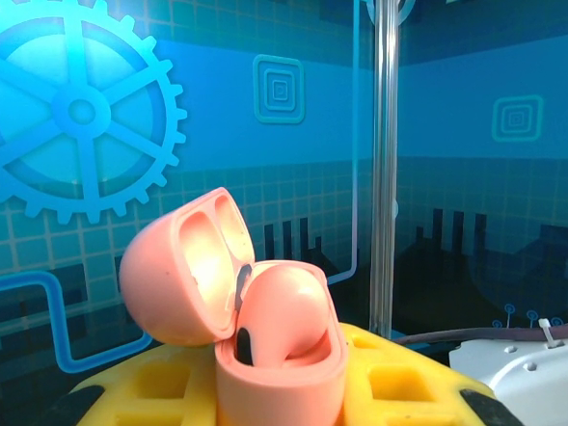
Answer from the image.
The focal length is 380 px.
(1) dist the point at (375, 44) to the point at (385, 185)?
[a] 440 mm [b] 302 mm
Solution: [b] 302 mm
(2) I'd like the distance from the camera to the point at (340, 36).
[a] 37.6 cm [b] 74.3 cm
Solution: [b] 74.3 cm
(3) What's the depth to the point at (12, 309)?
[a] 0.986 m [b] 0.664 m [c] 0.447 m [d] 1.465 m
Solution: [c] 0.447 m
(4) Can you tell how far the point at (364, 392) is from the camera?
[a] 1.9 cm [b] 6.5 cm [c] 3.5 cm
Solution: [b] 6.5 cm
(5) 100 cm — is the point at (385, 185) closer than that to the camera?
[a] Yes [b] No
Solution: [a] Yes
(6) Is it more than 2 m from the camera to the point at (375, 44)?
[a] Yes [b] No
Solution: [b] No
